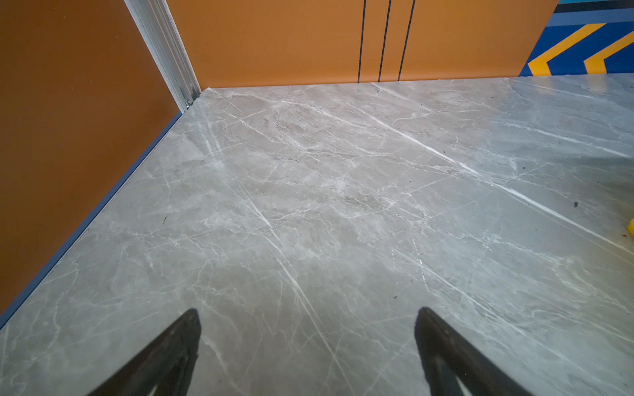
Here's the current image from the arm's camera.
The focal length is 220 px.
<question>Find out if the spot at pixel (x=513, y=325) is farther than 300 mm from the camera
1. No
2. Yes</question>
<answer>1. No</answer>
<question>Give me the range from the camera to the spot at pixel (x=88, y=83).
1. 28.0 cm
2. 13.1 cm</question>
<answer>1. 28.0 cm</answer>
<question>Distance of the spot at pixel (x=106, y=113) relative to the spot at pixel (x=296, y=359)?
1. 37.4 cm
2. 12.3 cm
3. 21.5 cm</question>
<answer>1. 37.4 cm</answer>
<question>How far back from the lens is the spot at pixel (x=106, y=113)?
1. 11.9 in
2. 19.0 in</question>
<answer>1. 11.9 in</answer>
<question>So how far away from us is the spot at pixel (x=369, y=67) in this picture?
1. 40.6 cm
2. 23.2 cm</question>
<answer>1. 40.6 cm</answer>
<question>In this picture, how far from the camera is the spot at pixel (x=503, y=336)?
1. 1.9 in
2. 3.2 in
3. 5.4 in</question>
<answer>3. 5.4 in</answer>
